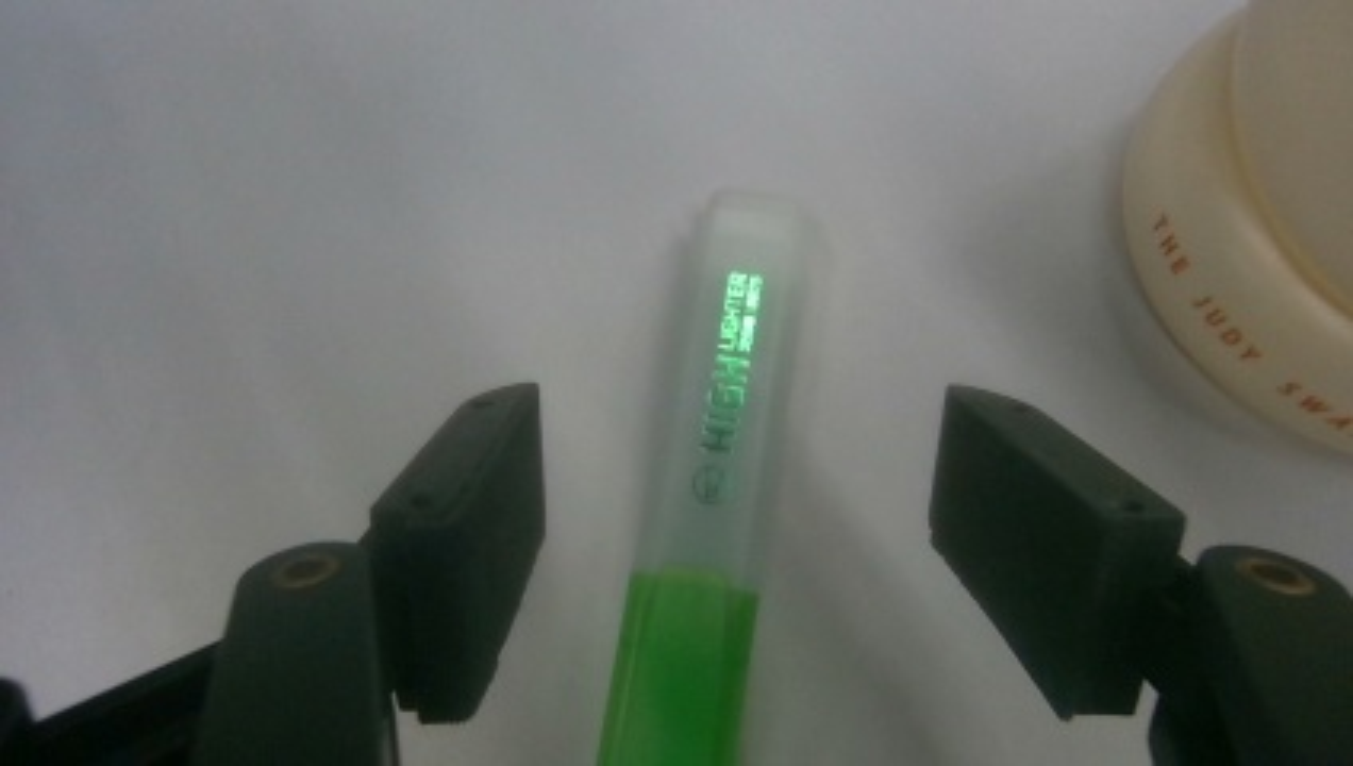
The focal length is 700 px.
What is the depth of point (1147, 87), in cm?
16.6
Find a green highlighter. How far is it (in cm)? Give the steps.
Pixel: (684, 652)
Edge pixels: (660, 476), (767, 492)
Size in the image = sqrt((767 - 660)^2 + (492 - 476)^2) = 108 px
True size: about 2.0 cm
Distance = focal length * true size / size in the image = 700 * 2.0 / 108 = 13.0 cm
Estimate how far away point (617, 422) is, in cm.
14.7
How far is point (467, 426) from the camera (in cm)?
8.6
